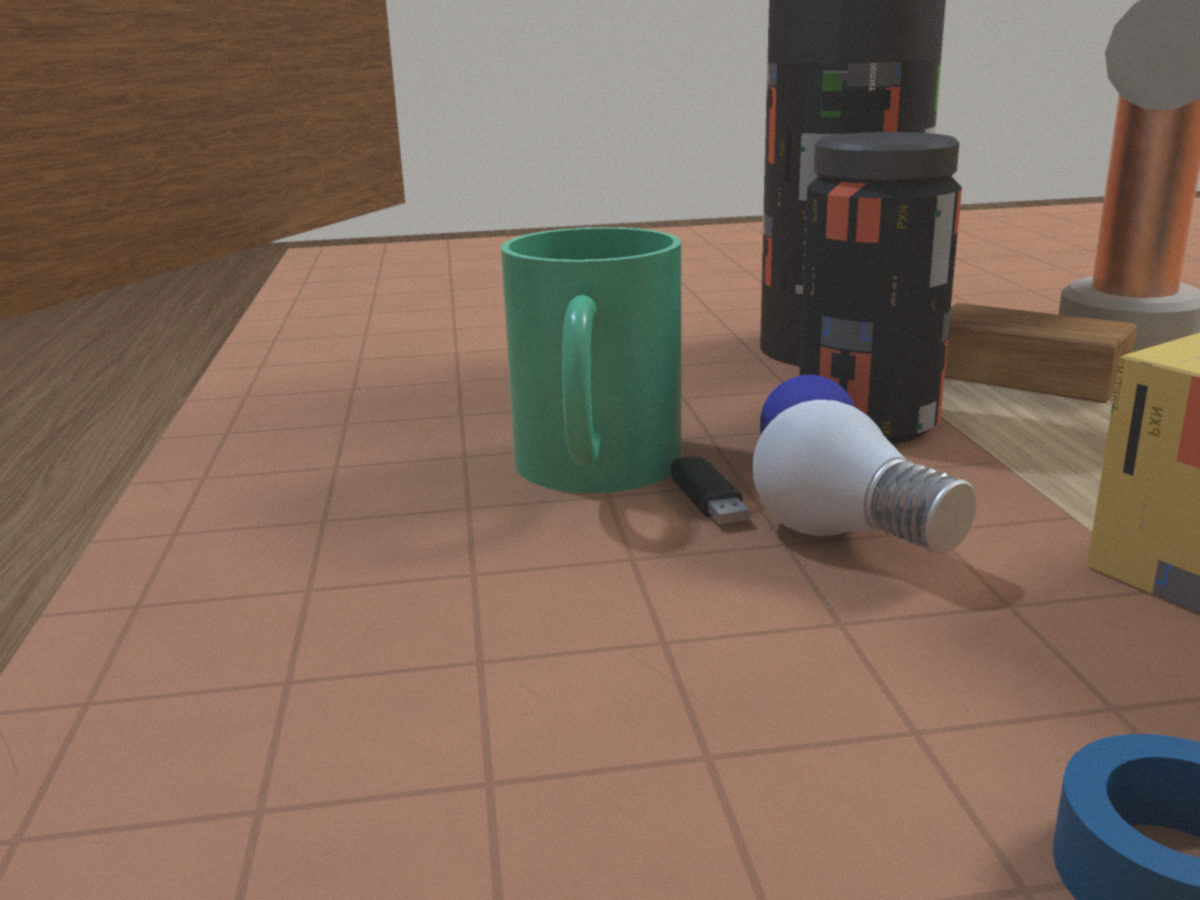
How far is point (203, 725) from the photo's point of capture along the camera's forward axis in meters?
0.291

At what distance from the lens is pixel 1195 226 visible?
3.019 feet

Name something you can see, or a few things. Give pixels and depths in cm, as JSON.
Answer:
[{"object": "jar", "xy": [882, 273], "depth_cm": 43.5}, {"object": "bulb", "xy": [855, 480], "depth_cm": 35.4}]

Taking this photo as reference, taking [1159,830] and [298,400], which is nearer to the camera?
[1159,830]

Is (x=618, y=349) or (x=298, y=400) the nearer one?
(x=618, y=349)

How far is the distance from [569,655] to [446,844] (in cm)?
8.3

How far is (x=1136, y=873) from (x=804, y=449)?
178 millimetres

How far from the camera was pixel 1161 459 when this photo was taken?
32.7 cm

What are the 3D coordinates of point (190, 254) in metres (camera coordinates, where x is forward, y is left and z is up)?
(4.200, 1.617, 0.772)

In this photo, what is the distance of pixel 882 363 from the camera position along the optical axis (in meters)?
0.449

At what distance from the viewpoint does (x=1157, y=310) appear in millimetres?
542

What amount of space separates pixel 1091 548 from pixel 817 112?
0.270m

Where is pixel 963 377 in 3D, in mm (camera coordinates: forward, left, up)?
(546, -186, 37)

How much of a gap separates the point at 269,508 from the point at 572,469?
0.122 m

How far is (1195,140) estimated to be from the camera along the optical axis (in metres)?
0.528

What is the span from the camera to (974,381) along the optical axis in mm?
543

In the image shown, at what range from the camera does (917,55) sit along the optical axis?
0.517 metres

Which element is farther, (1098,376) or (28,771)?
(1098,376)
